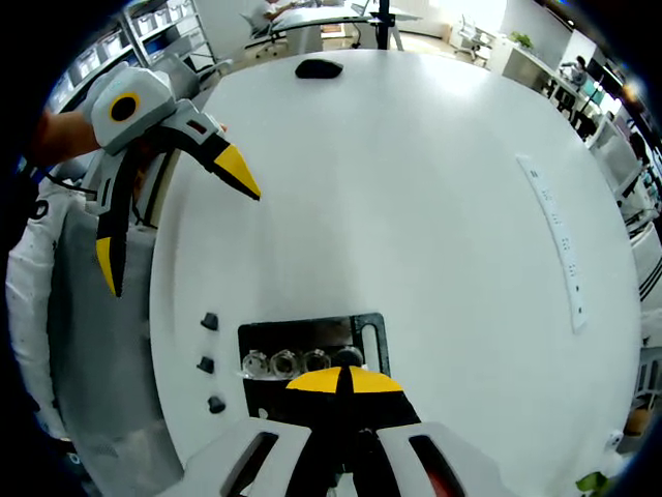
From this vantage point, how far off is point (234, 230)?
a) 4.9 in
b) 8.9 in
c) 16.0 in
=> b
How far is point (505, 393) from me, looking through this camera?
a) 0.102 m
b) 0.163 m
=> b
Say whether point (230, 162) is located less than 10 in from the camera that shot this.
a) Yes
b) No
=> a
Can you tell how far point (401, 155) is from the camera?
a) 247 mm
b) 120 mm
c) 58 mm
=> a
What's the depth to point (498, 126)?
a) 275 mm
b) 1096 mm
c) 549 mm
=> a
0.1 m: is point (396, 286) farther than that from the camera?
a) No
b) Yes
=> b
